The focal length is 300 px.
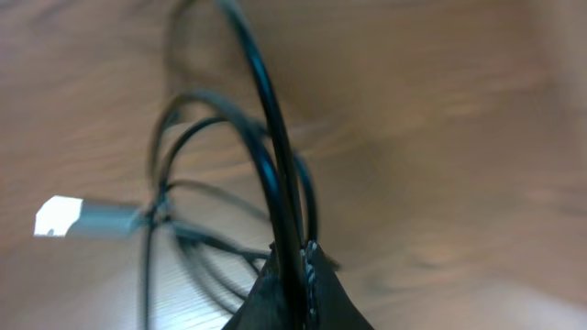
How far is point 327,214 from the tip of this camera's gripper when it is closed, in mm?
324

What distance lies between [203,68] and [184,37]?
0.155ft

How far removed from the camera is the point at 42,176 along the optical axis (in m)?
0.342

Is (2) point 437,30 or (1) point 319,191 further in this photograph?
(2) point 437,30

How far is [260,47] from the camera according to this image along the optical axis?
1.351 ft

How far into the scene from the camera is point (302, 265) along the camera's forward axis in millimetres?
77

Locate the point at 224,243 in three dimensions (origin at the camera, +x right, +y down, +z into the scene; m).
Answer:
(-0.085, 0.102, 0.380)

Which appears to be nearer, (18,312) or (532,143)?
(18,312)

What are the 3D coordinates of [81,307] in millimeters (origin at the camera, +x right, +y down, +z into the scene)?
(-242, 166, 340)

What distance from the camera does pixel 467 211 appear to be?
1.514 ft

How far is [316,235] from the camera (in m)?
0.403

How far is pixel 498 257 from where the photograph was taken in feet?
1.533

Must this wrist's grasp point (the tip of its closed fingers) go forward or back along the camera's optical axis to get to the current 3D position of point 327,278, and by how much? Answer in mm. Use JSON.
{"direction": "back", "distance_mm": 25}

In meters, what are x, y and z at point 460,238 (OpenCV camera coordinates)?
(0.262, 0.116, 0.455)

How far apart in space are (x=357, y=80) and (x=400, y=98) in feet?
0.243

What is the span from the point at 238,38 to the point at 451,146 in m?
0.360

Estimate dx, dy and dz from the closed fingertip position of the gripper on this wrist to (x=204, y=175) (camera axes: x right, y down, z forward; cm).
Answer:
(-11.1, -2.0, 28.7)

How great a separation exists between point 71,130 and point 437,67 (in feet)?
1.721

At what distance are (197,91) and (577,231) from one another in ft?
2.155

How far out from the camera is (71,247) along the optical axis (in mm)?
343

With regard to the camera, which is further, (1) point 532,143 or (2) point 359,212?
(1) point 532,143

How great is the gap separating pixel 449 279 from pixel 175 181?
42.0 centimetres

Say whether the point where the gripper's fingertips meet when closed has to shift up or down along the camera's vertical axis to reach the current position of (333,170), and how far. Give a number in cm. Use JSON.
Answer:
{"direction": "up", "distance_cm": 2.6}

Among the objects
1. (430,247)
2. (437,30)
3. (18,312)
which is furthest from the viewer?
(437,30)

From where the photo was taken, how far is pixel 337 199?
41.8 centimetres

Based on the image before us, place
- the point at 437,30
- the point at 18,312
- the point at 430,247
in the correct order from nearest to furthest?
the point at 18,312
the point at 430,247
the point at 437,30

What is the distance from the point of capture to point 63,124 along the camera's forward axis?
351 mm
